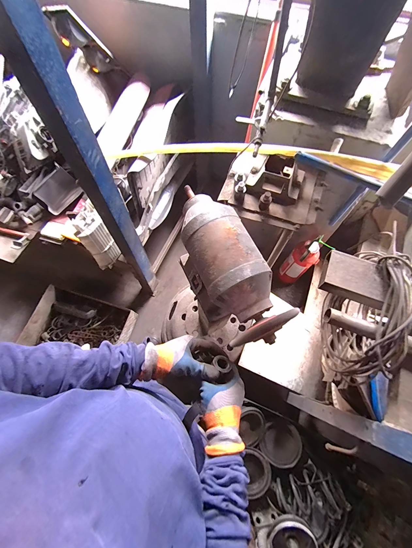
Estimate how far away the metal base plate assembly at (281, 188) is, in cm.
84.4
